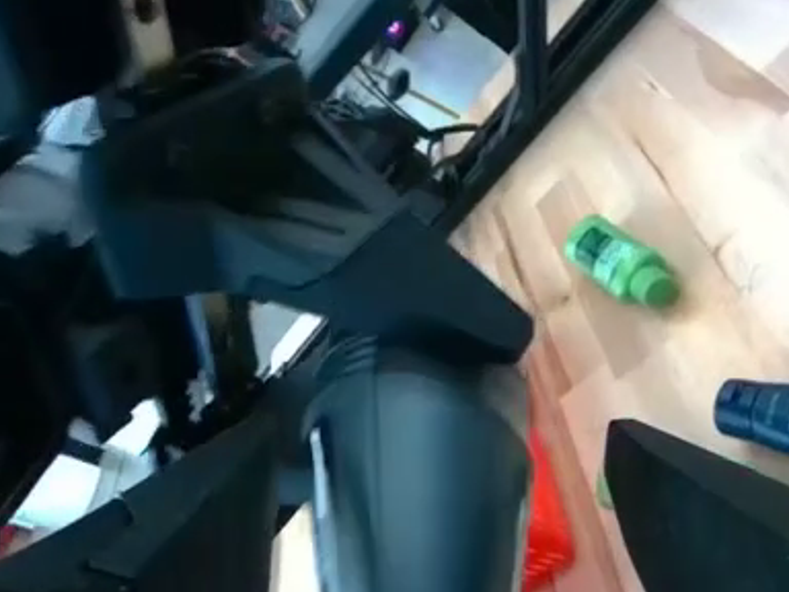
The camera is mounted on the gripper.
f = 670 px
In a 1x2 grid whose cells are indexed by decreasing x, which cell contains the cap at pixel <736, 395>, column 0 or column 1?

column 0

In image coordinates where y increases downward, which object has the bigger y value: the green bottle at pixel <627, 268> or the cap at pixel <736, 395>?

the cap

